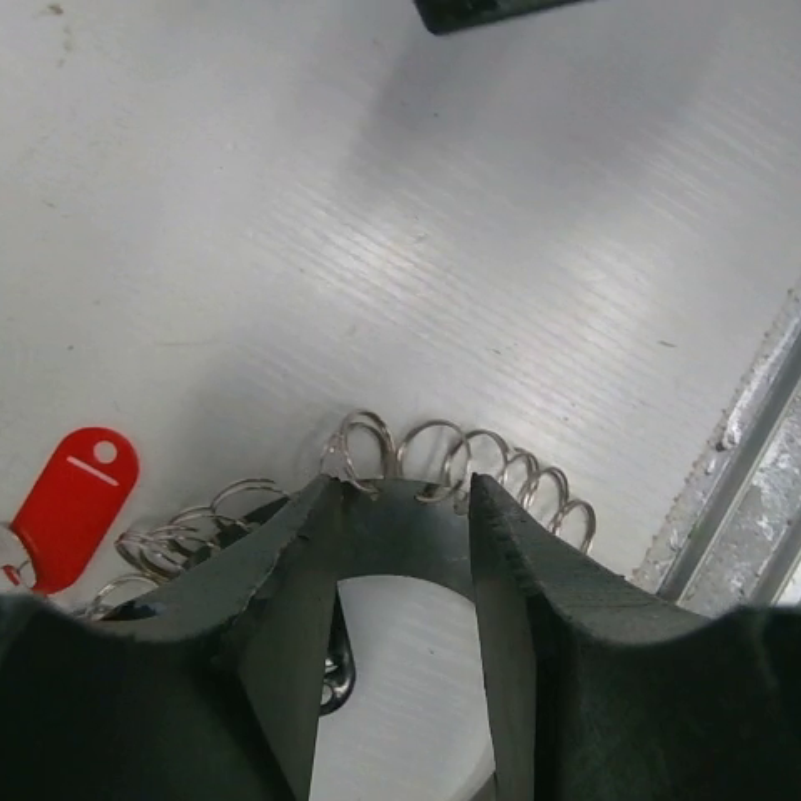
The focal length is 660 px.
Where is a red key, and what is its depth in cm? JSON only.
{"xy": [82, 488], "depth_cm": 17.4}
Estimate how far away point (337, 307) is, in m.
0.178
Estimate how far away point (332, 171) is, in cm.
17.5
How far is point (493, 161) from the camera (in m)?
0.180
